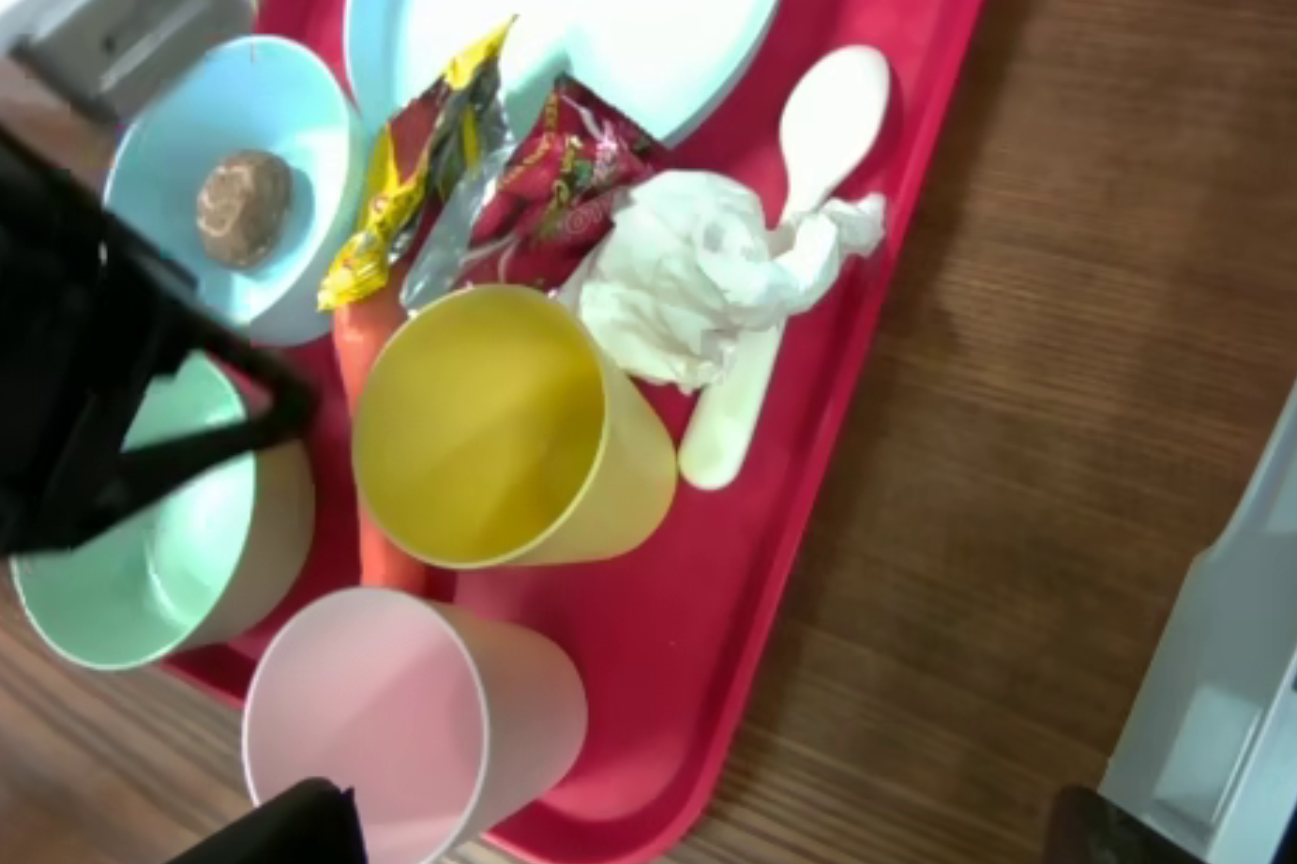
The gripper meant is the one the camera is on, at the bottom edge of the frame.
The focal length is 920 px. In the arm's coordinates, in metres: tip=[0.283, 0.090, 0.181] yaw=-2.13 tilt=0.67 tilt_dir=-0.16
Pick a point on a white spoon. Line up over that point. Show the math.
White spoon: at (834, 111)
Going straight down, the gripper lands at: (880, 718)
Gap right in the picture ~ -0.008 m
Gap up in the picture ~ 0.194 m
Picture right, in the arm's axes = (cos(yaw), sin(yaw)) = (cos(-2.13), sin(-2.13)) = (-0.531, -0.848)
Picture up, in the arm's axes = (-sin(yaw), cos(yaw)) = (0.848, -0.531)
Move = gap right * picture right + gap up * picture up = -0.008 * (-0.531, -0.848) + 0.194 * (0.848, -0.531) = (0.169, -0.096) m
New position = tip + move = (0.283, 0.090) + (0.169, -0.096) = (0.452, -0.006) m
Length of the move = sqrt(0.169**2 + (-0.096)**2) = 0.194 m
Lined up before the move (within 0.02 m)? 0.194 >= 0.02, so no
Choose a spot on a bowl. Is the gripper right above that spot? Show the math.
Bowl: at (260, 99)
Going straight down, the gripper lands at: (880, 718)
Gap right in the picture ~ -0.230 m
Gap up in the picture ~ 0.231 m
Picture right, in the arm's axes = (cos(yaw), sin(yaw)) = (cos(-2.13), sin(-2.13)) = (-0.531, -0.848)
Picture up, in the arm's axes = (-sin(yaw), cos(yaw)) = (0.848, -0.531)
Move = gap right * picture right + gap up * picture up = -0.230 * (-0.531, -0.848) + 0.231 * (0.848, -0.531) = (0.318, 0.072) m
New position = tip + move = (0.283, 0.090) + (0.318, 0.072) = (0.601, 0.162) m
Length of the move = sqrt(0.318**2 + 0.072**2) = 0.326 m
Lined up (within 0.02 m)? 0.326 >= 0.02, so no
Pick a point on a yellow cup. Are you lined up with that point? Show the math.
Yellow cup: at (510, 437)
Going straight down, the gripper lands at: (880, 718)
Gap right in the picture ~ -0.111 m
Gap up in the picture ~ 0.087 m
Picture right, in the arm's axes = (cos(yaw), sin(yaw)) = (cos(-2.13), sin(-2.13)) = (-0.531, -0.848)
Picture up, in the arm's axes = (-sin(yaw), cos(yaw)) = (0.848, -0.531)
Move = gap right * picture right + gap up * picture up = -0.111 * (-0.531, -0.848) + 0.087 * (0.848, -0.531) = (0.133, 0.048) m
New position = tip + move = (0.283, 0.090) + (0.133, 0.048) = (0.416, 0.138) m
Length of the move = sqrt(0.133**2 + 0.048**2) = 0.141 m
Lined up (within 0.02 m)? 0.141 >= 0.02, so no
